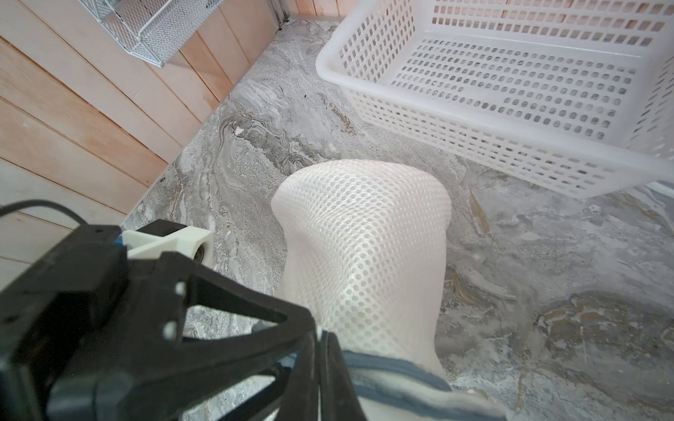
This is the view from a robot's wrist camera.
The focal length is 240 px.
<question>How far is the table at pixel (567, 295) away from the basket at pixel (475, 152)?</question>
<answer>15.0 centimetres.</answer>
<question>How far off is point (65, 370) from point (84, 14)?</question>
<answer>54.5 centimetres.</answer>
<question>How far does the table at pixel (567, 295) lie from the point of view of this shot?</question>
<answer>23.4 centimetres.</answer>
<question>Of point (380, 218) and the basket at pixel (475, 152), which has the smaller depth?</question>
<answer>Point (380, 218).</answer>
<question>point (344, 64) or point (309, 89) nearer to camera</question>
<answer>Point (344, 64).</answer>
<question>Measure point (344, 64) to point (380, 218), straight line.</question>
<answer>27.1 centimetres.</answer>
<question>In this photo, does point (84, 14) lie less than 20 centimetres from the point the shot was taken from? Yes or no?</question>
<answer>No.</answer>
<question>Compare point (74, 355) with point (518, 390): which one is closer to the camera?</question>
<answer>Point (74, 355).</answer>
